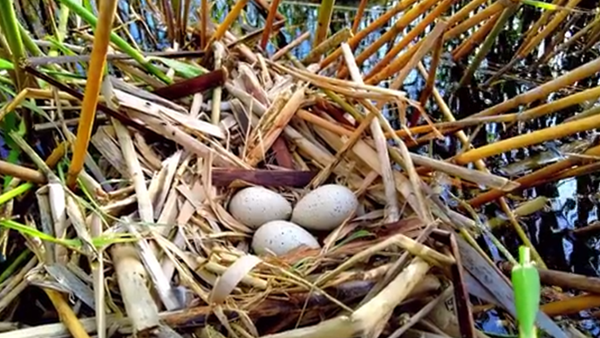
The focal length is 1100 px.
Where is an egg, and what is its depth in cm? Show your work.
Location: (282, 237)
Opposite edges: (252, 238), (314, 237)
Apparent span = √((314 - 252)² + (238 - 237)²) = 62 px
Actual span ≈ 4.6 cm
Depth = focal length × actual span / apparent span = 1100 × 4.6 / 62 = 81.6 cm
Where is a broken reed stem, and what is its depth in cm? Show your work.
Location: (485, 169)
Opposite edges: (419, 65), (541, 265)
Apparent span = √((541 - 419)² + (265 - 65)²) = 234 px
Actual span ≈ 20.6 cm
Depth = focal length × actual span / apparent span = 1100 × 20.6 / 234 = 96.8 cm
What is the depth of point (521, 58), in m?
1.252
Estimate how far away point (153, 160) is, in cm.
88.7
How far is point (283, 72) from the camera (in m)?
1.006
